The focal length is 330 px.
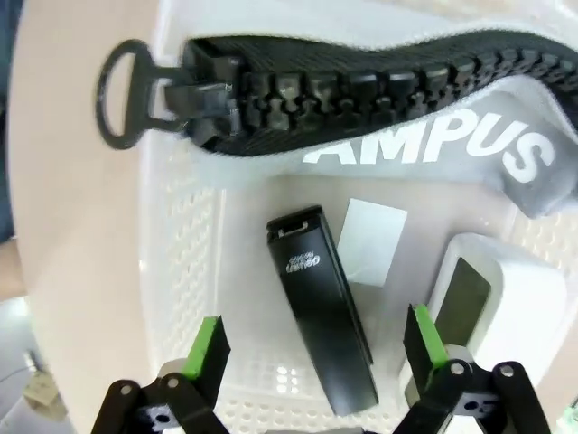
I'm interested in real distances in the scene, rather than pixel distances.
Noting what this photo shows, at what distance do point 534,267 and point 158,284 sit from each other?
17.6 cm

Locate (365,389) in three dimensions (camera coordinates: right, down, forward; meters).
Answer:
(0.047, 0.105, 0.184)

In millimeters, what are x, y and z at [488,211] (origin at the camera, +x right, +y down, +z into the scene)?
(126, -7, 182)

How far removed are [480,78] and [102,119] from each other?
136mm

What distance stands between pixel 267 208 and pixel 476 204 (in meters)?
0.129

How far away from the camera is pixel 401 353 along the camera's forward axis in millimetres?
218

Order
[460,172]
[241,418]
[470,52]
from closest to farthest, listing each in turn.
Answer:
[470,52] → [460,172] → [241,418]

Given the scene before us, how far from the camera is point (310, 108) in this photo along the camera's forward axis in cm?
7.2

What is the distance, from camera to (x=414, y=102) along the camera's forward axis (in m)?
0.067

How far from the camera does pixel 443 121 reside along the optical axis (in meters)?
0.130

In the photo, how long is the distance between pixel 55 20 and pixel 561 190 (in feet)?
1.059

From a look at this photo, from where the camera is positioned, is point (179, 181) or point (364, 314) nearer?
point (179, 181)

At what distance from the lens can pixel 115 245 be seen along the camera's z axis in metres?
0.202

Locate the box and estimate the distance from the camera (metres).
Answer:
[518, 293], 0.123 metres

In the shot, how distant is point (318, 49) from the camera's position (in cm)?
6.8

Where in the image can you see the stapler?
(323, 316)

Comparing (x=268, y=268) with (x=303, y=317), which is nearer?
(x=303, y=317)

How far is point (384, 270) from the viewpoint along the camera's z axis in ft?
0.649

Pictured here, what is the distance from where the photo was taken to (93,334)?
22.8 cm
